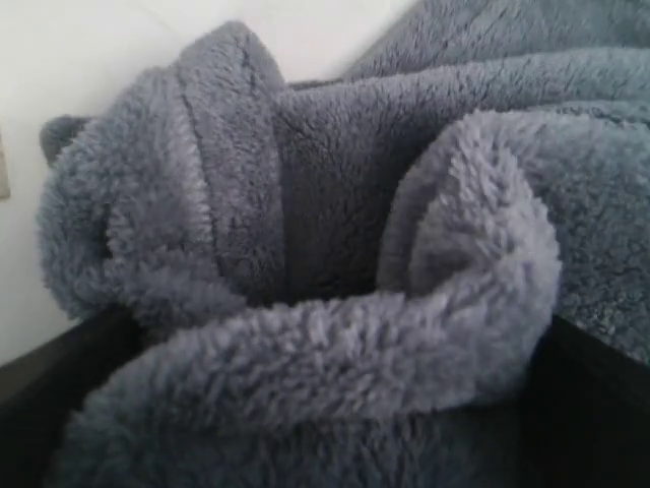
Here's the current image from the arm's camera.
Prompt: Distance of the towel at pixel (x=306, y=203) from the lens? Give it in inches. Leave out the unit.
Response: 6.2

Prompt: How much should the hand move in the plane perpendicular to the gripper's axis to point right at the towel at pixel (x=306, y=203)? Give it in inches. Leave out the unit. Count left and up as positive.
Response: (+0.3, +0.9)

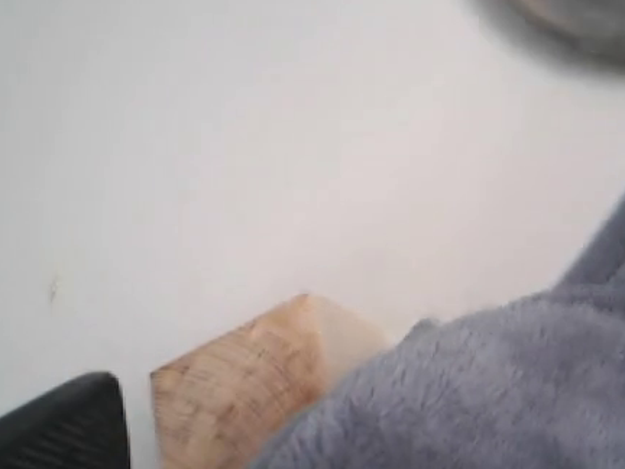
Prompt: Distance of the cube from the lens? Give it in inches. Leave out the unit.
Response: 11.3

